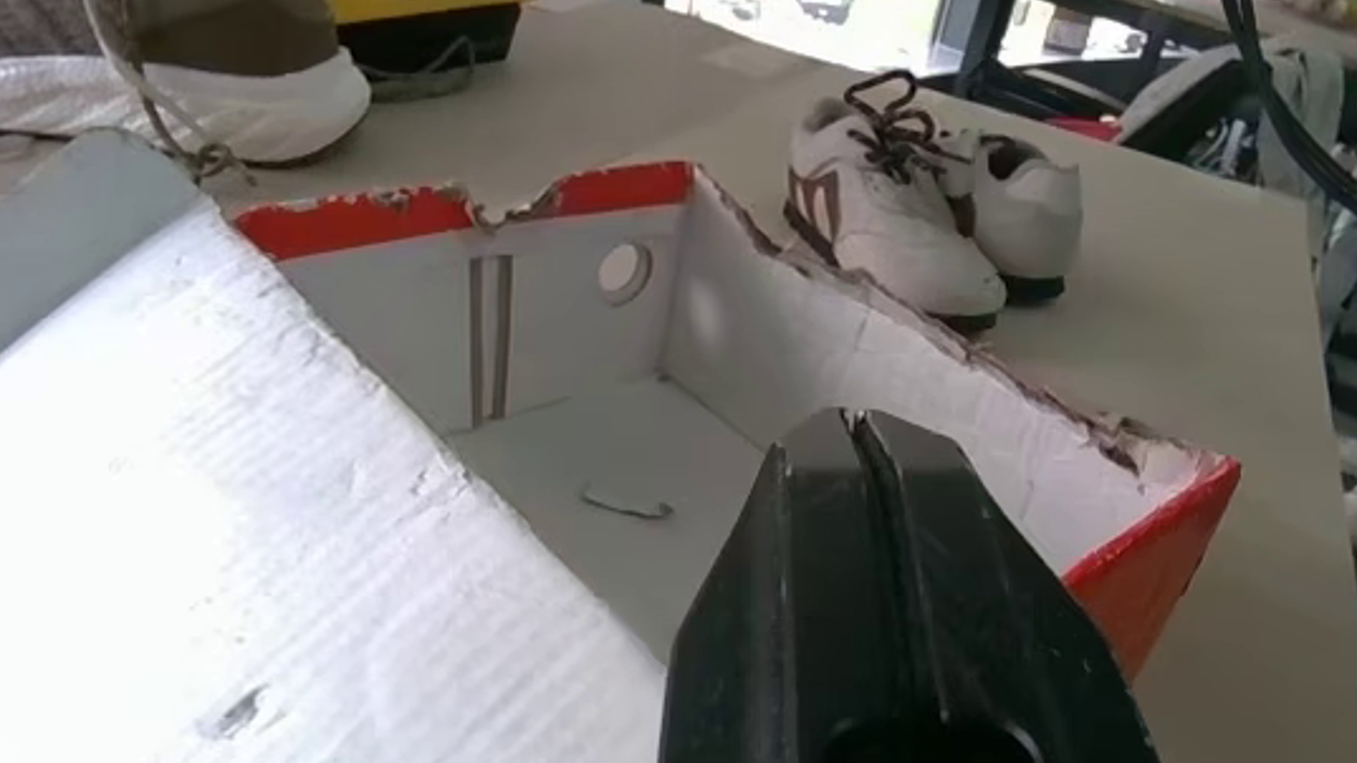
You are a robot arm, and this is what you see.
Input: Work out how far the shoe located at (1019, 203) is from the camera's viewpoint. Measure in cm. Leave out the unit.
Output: 43.6
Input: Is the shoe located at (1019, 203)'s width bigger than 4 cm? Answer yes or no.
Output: yes
